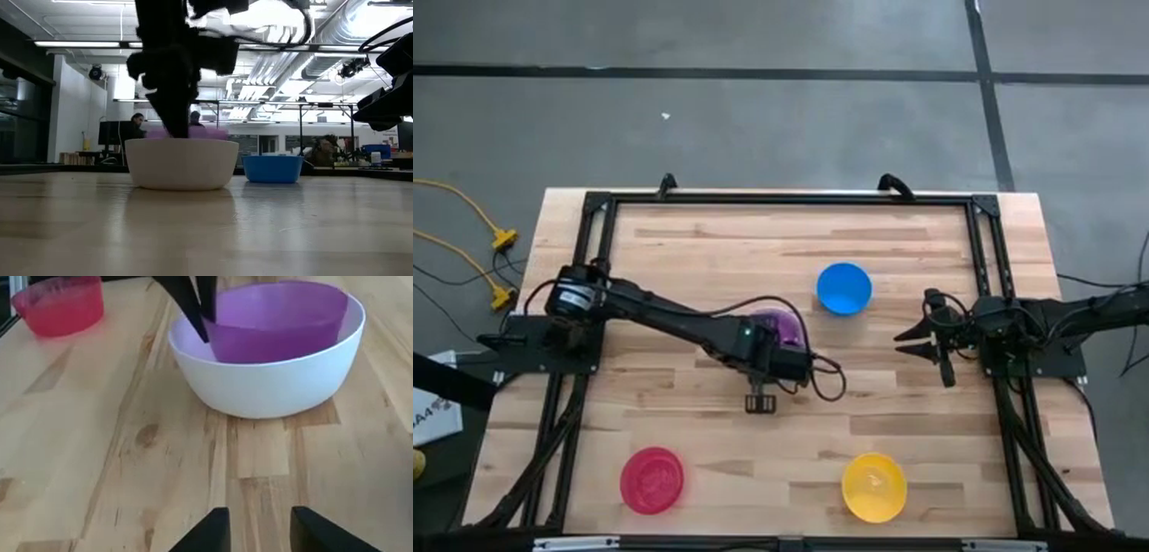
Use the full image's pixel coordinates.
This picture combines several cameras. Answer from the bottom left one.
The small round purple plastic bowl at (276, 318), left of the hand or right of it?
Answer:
Right, as far as I can tell.
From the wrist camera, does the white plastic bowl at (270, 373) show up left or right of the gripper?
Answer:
From what I can see, right.
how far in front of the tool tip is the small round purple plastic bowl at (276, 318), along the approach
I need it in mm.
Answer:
Still 317 millimeters.
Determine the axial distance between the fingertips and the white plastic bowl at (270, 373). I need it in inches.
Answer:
7.5 inches along the approach axis.
